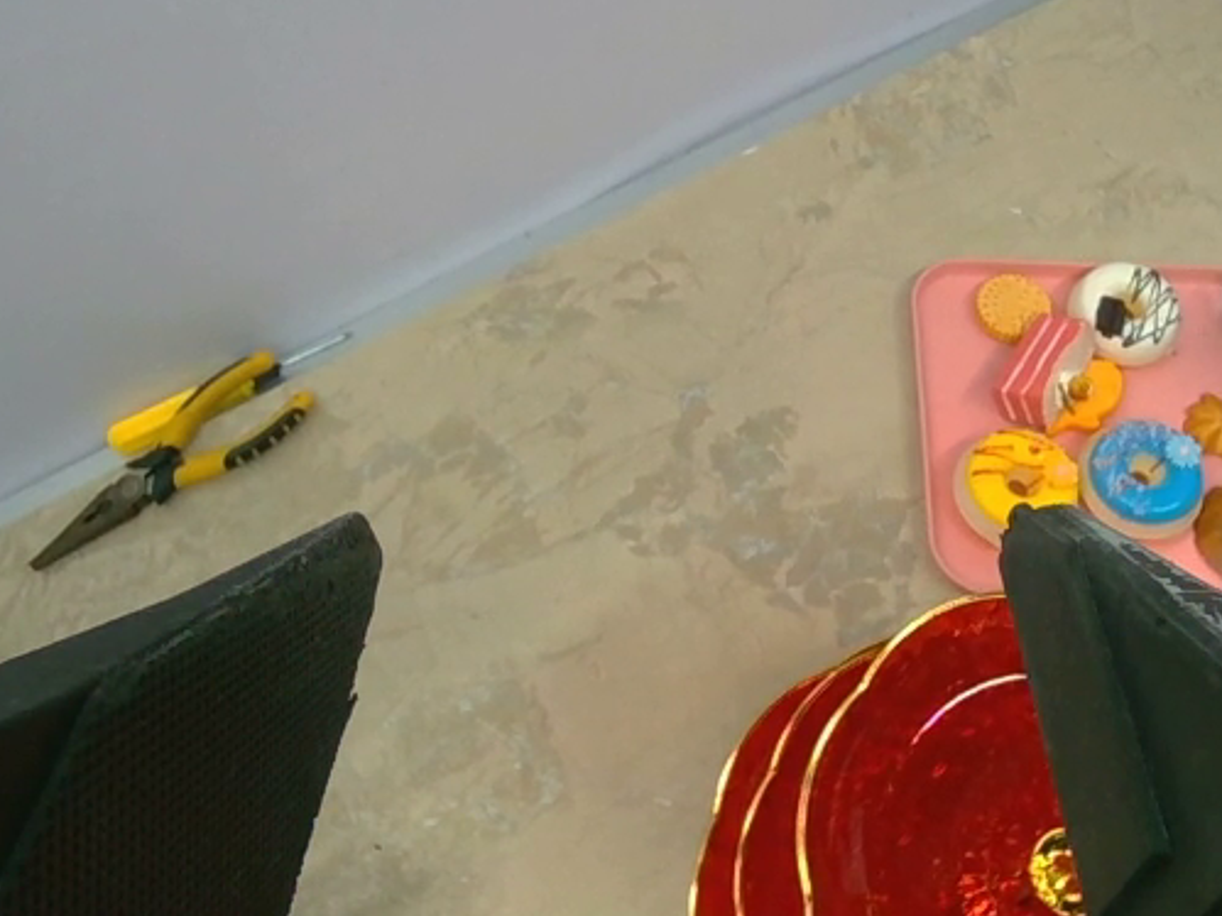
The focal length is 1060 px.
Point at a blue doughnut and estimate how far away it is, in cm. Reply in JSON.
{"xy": [1142, 446], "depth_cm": 60.8}
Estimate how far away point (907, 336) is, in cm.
65.8
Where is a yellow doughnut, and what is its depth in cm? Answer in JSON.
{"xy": [1019, 471], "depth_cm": 59.2}
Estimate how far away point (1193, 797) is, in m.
0.093
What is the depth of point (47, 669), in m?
0.087
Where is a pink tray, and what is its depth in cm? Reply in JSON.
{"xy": [961, 356], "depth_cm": 65.0}
